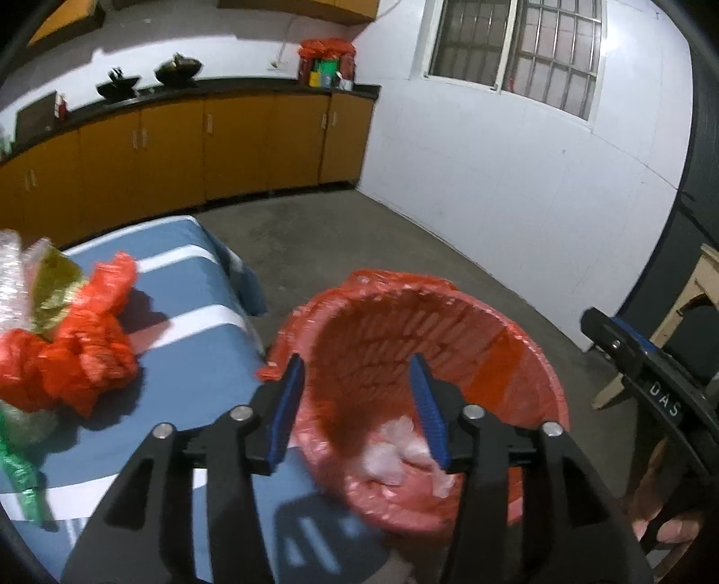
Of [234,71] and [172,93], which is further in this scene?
[234,71]

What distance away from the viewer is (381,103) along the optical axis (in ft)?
5.31

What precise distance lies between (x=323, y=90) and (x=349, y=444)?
1.84 m

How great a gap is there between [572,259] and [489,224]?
1.627ft

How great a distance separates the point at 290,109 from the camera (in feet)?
4.49

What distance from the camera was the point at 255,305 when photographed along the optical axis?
25.10 inches

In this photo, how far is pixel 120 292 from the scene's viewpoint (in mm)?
166

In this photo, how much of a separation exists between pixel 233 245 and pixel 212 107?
803 mm

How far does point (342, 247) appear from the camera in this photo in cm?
137.3

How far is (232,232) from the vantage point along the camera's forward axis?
1329mm

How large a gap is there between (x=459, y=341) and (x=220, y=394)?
29.4 cm

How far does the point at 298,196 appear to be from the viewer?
181.9 cm

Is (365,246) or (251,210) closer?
(365,246)

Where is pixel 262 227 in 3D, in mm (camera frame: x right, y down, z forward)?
(-519, -356, 1406)

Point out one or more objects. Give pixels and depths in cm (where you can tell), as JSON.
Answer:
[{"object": "blue striped table", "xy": [193, 359], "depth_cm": 19.6}, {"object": "red bag", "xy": [530, 359], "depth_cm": 27.2}, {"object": "green wrapper", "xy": [18, 467]}]

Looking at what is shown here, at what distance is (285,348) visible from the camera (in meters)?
0.22

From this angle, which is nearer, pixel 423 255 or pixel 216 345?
pixel 216 345

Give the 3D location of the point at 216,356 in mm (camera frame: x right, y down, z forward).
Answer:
(-118, 52, 205)
